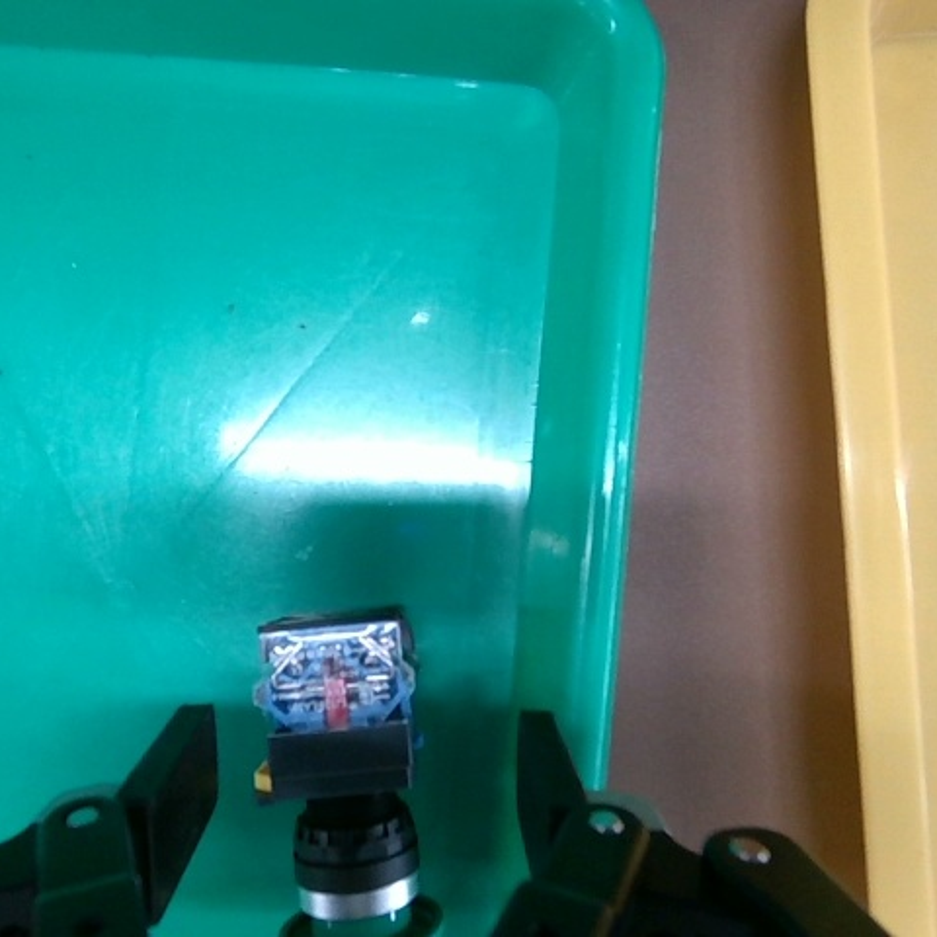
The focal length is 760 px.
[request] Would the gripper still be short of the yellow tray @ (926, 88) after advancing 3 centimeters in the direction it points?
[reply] Yes.
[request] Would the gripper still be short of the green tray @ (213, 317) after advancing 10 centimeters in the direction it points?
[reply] No.
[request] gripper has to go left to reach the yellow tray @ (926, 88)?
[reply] No.
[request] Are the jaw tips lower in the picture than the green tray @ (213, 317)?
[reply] Yes.
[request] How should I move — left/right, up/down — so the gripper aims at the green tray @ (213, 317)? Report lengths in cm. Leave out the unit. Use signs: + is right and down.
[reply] [-4, -10]
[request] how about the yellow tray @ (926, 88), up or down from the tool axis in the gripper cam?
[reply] up
